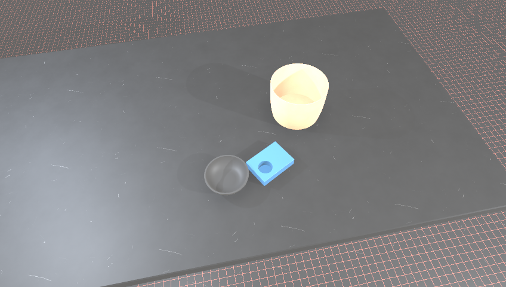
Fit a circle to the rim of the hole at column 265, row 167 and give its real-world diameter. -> 3.1cm
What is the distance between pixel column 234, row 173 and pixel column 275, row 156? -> 9.6cm
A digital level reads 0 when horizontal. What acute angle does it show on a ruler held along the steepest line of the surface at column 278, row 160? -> 0 deg
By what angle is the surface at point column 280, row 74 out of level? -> 89 deg
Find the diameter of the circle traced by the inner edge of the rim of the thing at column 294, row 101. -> 12.5cm
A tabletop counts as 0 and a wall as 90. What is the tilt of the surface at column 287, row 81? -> 86 deg
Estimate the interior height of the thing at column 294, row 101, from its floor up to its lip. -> 9.2cm
